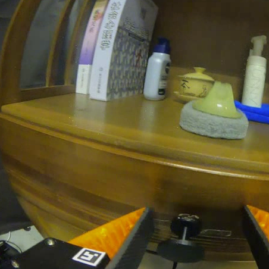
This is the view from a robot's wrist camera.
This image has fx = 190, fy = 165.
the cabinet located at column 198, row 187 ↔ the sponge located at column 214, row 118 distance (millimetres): 83
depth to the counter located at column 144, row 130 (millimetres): 183
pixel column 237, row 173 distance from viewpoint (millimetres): 125
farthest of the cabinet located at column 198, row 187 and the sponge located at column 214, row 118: sponge
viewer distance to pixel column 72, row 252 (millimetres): 79
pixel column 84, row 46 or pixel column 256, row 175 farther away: pixel column 84, row 46
